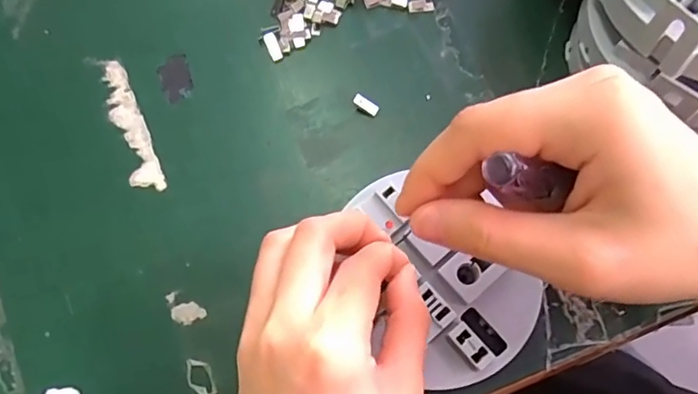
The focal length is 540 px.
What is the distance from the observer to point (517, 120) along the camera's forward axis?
163mm

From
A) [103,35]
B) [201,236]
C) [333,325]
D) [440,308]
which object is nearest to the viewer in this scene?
[333,325]

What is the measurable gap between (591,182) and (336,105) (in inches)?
6.50

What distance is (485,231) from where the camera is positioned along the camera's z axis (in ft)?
0.572

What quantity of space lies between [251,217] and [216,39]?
108 millimetres

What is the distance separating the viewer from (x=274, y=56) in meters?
0.306

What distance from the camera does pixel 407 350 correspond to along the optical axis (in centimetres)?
21.2

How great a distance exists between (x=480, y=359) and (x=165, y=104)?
0.214m

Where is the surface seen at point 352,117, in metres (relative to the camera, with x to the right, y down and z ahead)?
(0.002, -0.044, 0.297)

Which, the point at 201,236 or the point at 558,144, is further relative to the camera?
the point at 201,236

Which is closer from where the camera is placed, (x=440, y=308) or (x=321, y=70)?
(x=440, y=308)

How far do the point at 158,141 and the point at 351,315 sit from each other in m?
0.167

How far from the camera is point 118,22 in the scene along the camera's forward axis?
1.038 feet

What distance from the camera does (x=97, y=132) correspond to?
0.298 metres

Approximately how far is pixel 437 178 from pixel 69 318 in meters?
0.205

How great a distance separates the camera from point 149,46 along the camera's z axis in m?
0.313

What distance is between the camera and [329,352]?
175mm

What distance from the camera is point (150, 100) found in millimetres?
304

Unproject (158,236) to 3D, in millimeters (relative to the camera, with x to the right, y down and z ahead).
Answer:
(-100, 21, 282)

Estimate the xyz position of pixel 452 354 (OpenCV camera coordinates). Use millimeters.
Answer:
(48, 72, 247)

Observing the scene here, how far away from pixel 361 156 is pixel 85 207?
15.0 cm

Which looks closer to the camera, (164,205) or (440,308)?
(440,308)

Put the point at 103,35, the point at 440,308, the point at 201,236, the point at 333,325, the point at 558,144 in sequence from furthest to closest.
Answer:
the point at 103,35, the point at 201,236, the point at 440,308, the point at 333,325, the point at 558,144
